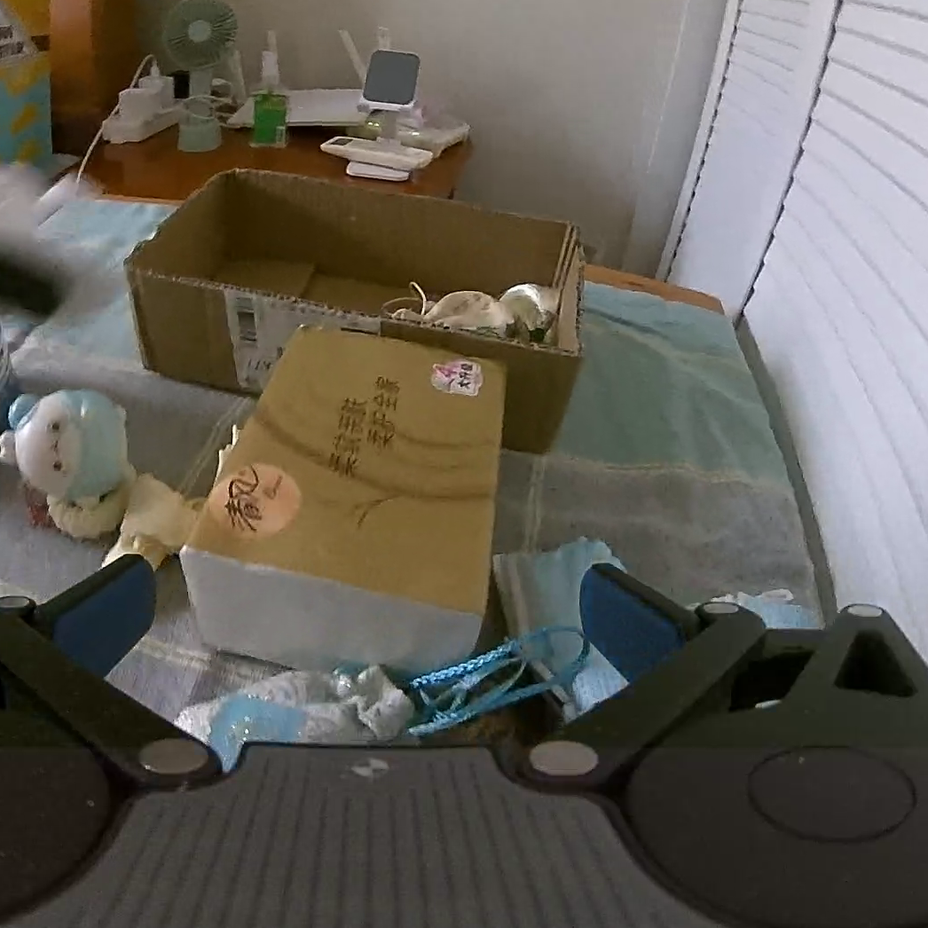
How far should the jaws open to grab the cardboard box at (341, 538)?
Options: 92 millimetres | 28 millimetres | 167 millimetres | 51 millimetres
92 millimetres
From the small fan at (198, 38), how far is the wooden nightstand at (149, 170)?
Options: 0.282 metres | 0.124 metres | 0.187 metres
0.187 metres
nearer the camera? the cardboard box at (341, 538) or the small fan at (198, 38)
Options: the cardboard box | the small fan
the cardboard box
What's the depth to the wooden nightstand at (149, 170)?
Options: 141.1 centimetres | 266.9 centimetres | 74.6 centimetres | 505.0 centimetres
74.6 centimetres
